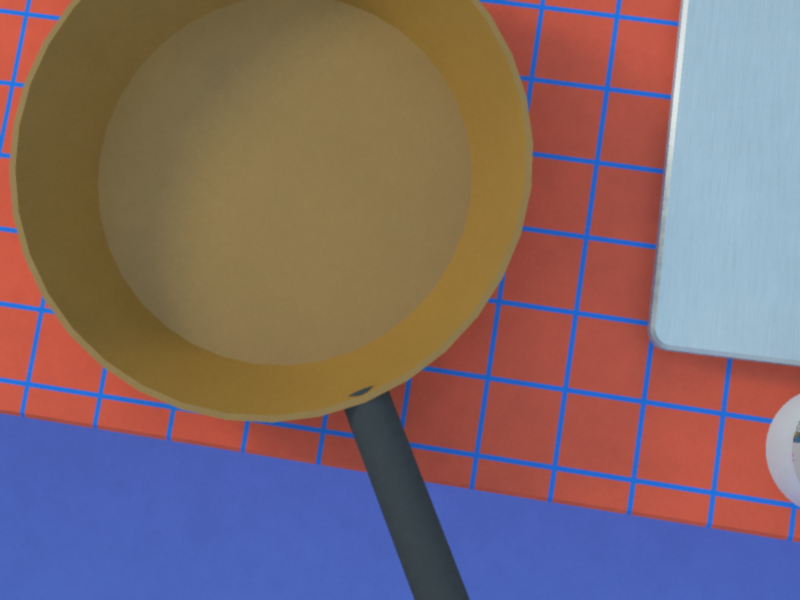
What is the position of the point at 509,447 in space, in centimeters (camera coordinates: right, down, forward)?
(5.2, 7.0, 49.5)

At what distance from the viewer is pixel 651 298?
1.615 feet

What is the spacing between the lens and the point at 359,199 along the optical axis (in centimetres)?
50.9

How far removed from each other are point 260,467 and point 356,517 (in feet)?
0.380

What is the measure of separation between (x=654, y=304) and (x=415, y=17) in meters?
0.179

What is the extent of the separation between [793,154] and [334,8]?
233 millimetres

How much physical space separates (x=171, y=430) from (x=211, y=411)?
0.181 feet

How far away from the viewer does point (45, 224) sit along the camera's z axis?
1.597 feet

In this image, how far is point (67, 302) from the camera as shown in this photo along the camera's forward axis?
18.76 inches

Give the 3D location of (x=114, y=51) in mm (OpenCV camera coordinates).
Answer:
(-140, -122, 510)

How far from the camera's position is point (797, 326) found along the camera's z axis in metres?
0.479

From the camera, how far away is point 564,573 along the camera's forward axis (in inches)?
42.63

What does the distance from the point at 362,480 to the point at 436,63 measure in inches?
26.48

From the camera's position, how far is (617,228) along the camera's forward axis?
503 mm

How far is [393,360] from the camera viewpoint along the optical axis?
47.3cm

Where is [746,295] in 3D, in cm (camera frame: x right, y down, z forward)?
(16.1, -0.2, 48.2)

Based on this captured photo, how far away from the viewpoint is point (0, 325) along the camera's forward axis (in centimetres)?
51.8

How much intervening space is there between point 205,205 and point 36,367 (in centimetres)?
11.6

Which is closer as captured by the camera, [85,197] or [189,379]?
[189,379]
